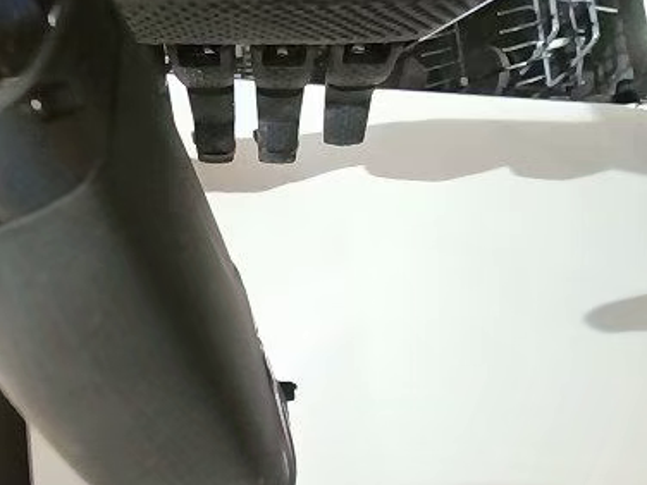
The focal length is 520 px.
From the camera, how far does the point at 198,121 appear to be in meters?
0.163

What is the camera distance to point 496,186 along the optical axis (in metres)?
0.301

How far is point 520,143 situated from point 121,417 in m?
0.290

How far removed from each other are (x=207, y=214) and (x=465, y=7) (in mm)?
47

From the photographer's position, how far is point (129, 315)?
61 millimetres

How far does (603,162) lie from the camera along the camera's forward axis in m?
0.335

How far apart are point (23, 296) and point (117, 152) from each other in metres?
0.020

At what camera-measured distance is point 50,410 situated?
67 mm

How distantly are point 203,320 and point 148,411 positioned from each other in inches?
0.61

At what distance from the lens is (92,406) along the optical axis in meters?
0.066

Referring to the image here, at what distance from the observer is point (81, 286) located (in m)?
0.056

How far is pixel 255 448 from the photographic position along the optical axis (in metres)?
0.085

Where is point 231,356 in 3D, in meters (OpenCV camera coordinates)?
(-0.014, 0.017, 0.076)

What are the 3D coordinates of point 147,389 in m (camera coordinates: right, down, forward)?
(-0.024, 0.020, 0.067)

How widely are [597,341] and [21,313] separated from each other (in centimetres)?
32.3

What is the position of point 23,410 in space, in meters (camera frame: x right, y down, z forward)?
(-0.043, 0.024, 0.069)

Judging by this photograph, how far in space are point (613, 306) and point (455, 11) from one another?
0.294 m

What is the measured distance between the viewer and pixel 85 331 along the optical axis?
59 mm
